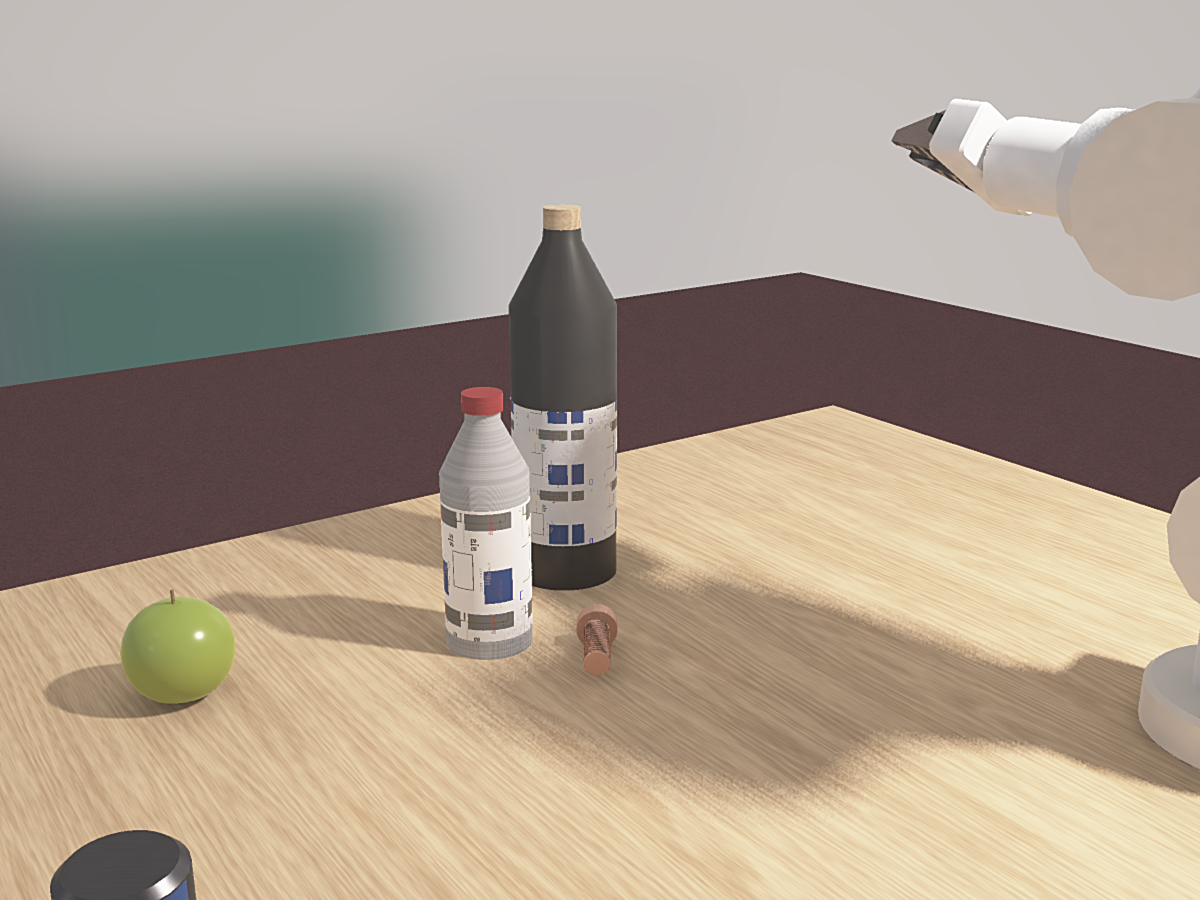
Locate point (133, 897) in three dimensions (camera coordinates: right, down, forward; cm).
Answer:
(-17.8, 17.1, 49.4)

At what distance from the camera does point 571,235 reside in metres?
1.020

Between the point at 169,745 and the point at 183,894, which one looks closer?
the point at 183,894

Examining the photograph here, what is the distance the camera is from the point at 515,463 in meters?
0.936

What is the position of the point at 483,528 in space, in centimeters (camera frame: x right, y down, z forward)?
(-8.4, 5.6, 93.1)

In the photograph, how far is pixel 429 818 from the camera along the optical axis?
772mm

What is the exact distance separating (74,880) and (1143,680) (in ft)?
2.218

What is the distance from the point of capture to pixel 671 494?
4.270ft

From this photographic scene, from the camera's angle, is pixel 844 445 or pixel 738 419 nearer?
pixel 844 445

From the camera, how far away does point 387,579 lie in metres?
1.104

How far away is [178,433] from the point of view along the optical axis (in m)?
4.275

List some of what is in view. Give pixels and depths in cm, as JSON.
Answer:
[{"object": "bolt", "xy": [596, 637], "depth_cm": 94.4}]

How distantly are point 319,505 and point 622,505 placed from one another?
249.8 cm

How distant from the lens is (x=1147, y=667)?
0.882 metres

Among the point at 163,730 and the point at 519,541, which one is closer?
the point at 163,730

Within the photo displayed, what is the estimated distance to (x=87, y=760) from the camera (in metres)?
0.834

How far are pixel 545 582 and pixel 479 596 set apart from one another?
14.1cm

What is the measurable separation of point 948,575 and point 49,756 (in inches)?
28.09
